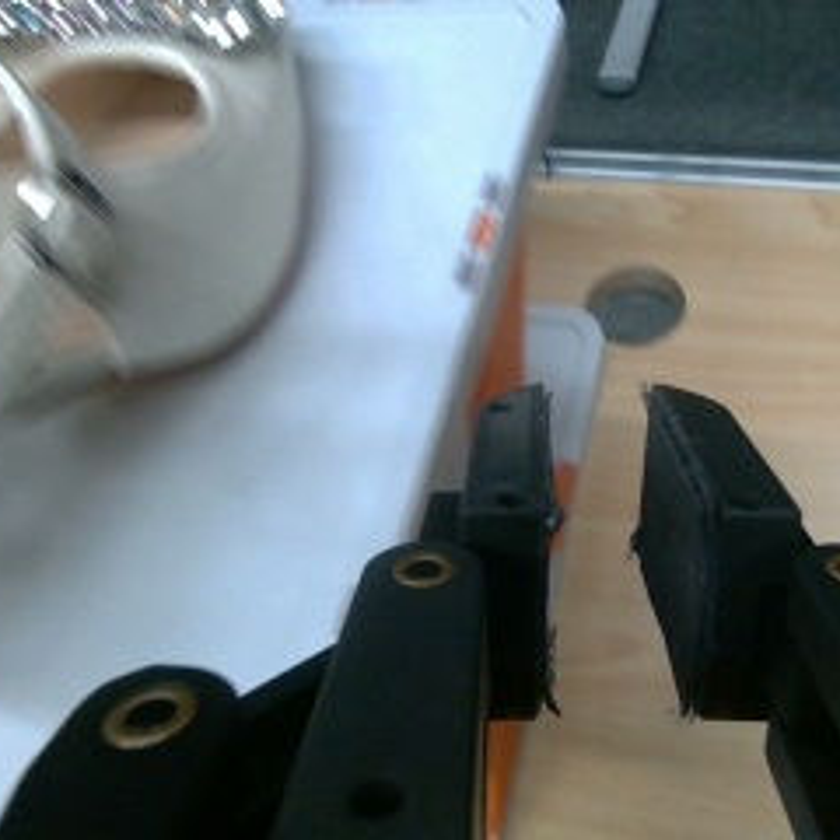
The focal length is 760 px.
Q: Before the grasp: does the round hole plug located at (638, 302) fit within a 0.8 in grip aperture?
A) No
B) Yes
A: A
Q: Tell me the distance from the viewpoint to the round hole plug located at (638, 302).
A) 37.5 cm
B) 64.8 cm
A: A
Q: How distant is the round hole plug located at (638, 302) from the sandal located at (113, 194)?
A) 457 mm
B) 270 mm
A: B
